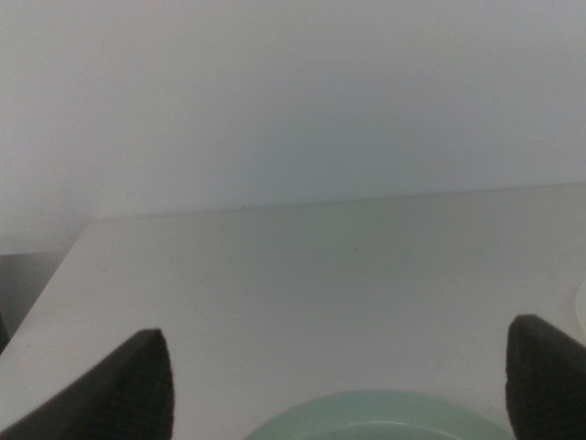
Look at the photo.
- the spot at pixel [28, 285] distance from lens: 27 inches
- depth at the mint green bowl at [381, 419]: 13 inches
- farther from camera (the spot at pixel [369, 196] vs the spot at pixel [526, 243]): The spot at pixel [369, 196]
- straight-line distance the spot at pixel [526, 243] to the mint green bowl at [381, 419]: 11 inches
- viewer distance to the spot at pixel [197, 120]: 24 inches
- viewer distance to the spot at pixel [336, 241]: 23 inches
